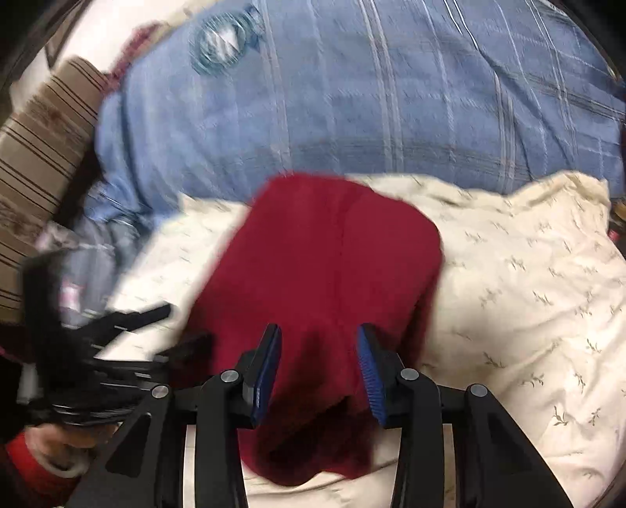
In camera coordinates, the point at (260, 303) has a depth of 0.168 m.
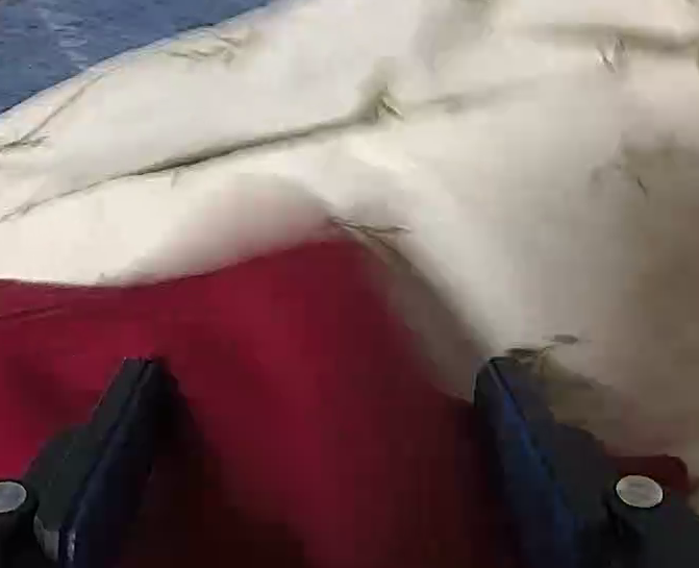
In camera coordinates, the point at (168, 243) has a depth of 0.161 m.
